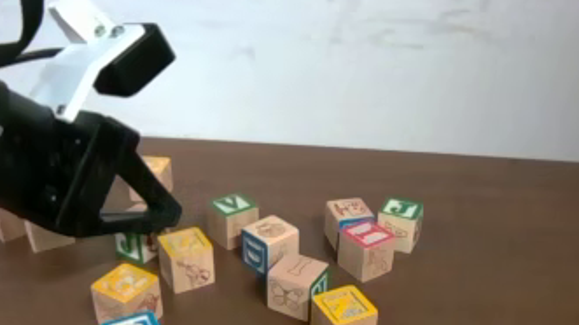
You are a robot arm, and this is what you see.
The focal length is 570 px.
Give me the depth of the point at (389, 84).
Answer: 59.5 cm
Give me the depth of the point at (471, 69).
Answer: 58.1 cm
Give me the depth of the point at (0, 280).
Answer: 39.7 cm
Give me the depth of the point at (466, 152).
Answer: 62.0 cm
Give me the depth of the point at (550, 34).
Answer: 56.1 cm
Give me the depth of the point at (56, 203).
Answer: 29.7 cm
